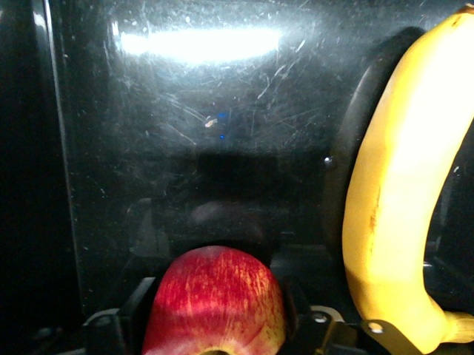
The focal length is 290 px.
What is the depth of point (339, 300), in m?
0.185
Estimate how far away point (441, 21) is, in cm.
14.5
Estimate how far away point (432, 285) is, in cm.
18.6
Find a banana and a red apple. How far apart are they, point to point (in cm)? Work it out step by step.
Banana: pixel (396, 214), depth ≈ 13.3 cm
Red apple: pixel (215, 299), depth ≈ 12.1 cm
Difference across the image ≈ 9.0 cm
Depth difference = 13.3 - 12.1 = 1.2 cm
Distance = √(difference across the image² + depth difference²) = √(9.0² + 1.2²) = 9.1 cm
